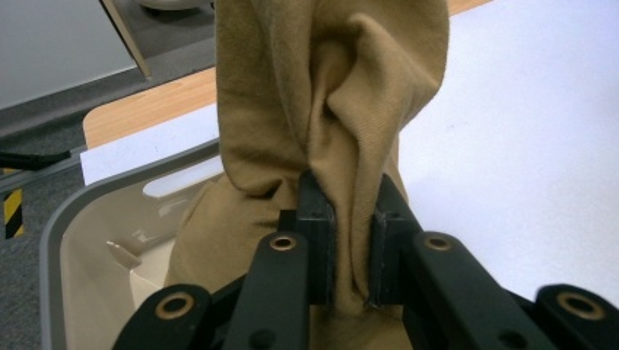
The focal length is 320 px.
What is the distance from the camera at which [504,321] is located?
0.166 feet

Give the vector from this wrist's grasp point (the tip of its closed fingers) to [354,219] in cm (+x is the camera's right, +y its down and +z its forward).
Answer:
(0.2, 0.4, -2.9)

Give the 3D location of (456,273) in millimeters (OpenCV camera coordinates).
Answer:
(29, 20, 63)

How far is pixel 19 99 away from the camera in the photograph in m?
1.191

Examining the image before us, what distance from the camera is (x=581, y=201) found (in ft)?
0.985

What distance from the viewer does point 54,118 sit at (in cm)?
123.3

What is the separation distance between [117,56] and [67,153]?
0.431 m

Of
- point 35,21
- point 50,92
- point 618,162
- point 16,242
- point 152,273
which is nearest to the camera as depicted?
point 152,273

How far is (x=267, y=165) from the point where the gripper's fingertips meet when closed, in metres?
0.030

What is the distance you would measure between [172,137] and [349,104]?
1.033ft

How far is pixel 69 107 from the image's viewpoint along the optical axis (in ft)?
4.089

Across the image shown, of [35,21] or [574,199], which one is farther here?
[35,21]

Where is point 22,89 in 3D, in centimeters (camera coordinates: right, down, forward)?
(-107.1, -32.0, 117.4)

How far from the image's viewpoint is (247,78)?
0.330 feet

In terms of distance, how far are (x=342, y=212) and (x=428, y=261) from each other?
0.027 meters

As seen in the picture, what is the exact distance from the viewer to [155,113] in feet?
1.312

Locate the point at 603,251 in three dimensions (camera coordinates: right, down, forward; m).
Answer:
(0.255, 0.066, 0.273)

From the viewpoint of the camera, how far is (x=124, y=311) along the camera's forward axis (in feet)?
0.762

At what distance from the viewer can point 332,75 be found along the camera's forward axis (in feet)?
0.286

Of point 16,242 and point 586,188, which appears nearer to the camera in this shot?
point 586,188

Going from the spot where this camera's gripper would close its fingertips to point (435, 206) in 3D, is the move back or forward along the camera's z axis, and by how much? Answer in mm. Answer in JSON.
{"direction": "forward", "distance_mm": 187}

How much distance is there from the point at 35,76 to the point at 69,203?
134.8 cm

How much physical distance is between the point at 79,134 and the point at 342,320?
142.0 centimetres

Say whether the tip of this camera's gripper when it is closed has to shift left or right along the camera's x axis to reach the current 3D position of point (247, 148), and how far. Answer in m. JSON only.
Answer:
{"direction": "left", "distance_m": 0.033}

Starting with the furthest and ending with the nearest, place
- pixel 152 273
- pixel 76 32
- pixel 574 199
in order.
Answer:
pixel 76 32, pixel 574 199, pixel 152 273

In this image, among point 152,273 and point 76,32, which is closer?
point 152,273

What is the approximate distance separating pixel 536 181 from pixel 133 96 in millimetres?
487
